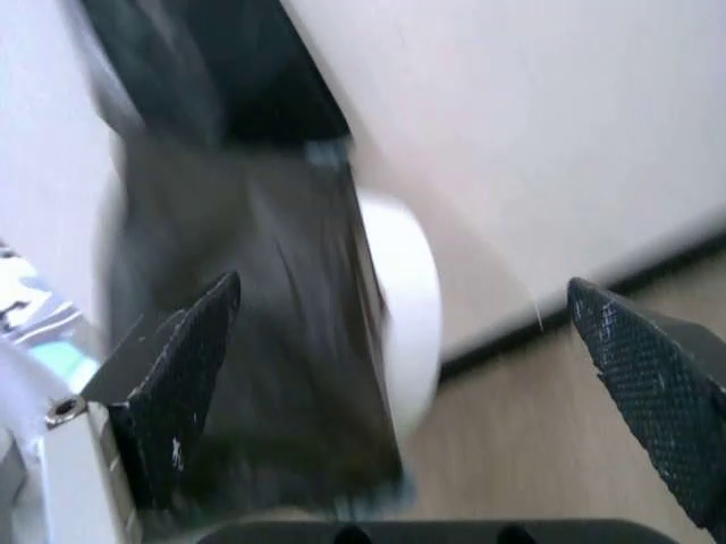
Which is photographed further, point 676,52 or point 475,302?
point 475,302

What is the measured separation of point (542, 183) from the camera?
51.8 centimetres

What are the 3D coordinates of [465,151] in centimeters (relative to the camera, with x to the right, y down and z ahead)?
(14.7, -12.6, 50.5)

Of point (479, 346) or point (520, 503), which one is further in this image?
point (479, 346)

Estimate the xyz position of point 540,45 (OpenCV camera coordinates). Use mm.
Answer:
(215, -202, 431)

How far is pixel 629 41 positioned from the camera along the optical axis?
0.42 metres

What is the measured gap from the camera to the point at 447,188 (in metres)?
0.54

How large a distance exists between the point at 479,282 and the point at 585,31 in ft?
1.00

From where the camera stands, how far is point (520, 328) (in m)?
0.64

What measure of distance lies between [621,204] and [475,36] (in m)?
0.29

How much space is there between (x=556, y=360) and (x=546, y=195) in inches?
7.57

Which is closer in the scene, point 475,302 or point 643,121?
point 643,121

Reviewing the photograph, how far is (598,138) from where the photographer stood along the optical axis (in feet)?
1.57

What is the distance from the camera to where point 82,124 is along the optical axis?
0.54 metres

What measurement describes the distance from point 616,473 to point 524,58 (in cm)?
39.4

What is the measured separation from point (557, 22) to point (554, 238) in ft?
0.79

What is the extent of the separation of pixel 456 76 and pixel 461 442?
418mm

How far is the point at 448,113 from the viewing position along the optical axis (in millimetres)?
482

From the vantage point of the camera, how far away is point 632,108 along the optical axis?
0.46 metres

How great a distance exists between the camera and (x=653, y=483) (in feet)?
1.35

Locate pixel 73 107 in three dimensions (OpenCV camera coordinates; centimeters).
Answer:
(-41.5, -18.0, 52.6)
